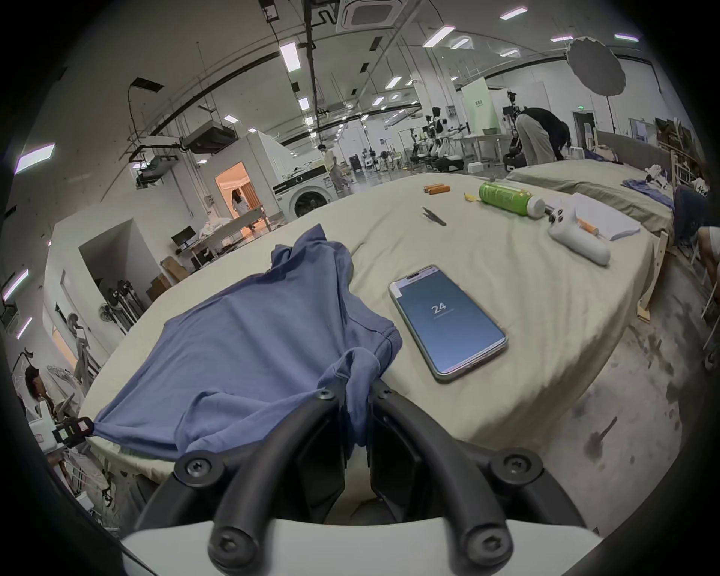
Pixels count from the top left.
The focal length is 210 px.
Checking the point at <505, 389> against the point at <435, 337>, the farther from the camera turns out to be the point at <435, 337>.
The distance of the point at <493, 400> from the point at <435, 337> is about 0.079 m.
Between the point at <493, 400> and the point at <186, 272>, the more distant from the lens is the point at <186, 272>.
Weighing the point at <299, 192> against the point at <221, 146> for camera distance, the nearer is the point at <299, 192>.
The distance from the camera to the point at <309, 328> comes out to 0.252 m.
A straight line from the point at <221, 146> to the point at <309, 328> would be 7.638 m long.
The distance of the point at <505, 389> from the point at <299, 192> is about 2.247 m.
